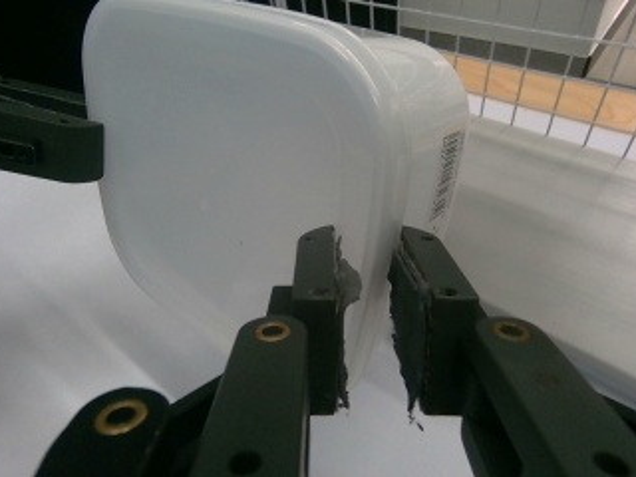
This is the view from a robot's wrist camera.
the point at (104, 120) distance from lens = 7 inches
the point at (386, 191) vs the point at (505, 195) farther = the point at (505, 195)
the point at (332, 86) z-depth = 4 inches
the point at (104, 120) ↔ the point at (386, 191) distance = 5 inches
